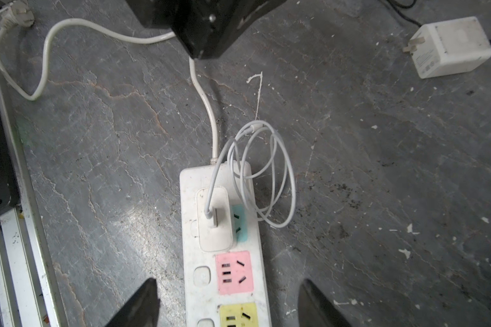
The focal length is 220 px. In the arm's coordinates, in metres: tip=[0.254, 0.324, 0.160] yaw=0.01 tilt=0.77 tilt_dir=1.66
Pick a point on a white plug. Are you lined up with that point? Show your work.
White plug: pixel (214, 218)
Where the gripper would land if lowered vertically: (236, 259)
Error right in the picture ~ -0.013 m
Error up in the picture ~ 0.031 m
Picture right, in the arm's axes = (cos(yaw), sin(yaw)) = (cos(0.01), sin(0.01)) = (1.000, 0.010)
Picture up, in the arm's axes = (-sin(yaw), cos(yaw)) = (-0.010, 1.000)
Move = error right * picture right + error up * picture up = -0.013 * (1.000, 0.010) + 0.031 * (-0.010, 1.000) = (-0.013, 0.031) m
New position = tip + move = (0.254, 0.324) + (-0.013, 0.031) = (0.241, 0.355) m
Length of the move = sqrt((-0.013)**2 + 0.031**2) = 0.034 m
Lined up (within 0.02 m)? 0.034 >= 0.02, so no
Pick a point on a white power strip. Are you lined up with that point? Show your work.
White power strip: pixel (198, 305)
Where the gripper would land if lowered vertically: (236, 259)
Error right in the picture ~ -0.036 m
Error up in the picture ~ -0.038 m
Picture right, in the arm's axes = (cos(yaw), sin(yaw)) = (cos(0.01), sin(0.01)) = (1.000, 0.010)
Picture up, in the arm's axes = (-sin(yaw), cos(yaw)) = (-0.010, 1.000)
Move = error right * picture right + error up * picture up = -0.036 * (1.000, 0.010) + (-0.038) * (-0.010, 1.000) = (-0.036, -0.038) m
New position = tip + move = (0.254, 0.324) + (-0.036, -0.038) = (0.218, 0.286) m
Length of the move = sqrt((-0.036)**2 + (-0.038)**2) = 0.052 m
Lined up (within 0.02 m)? 0.052 >= 0.02, so no
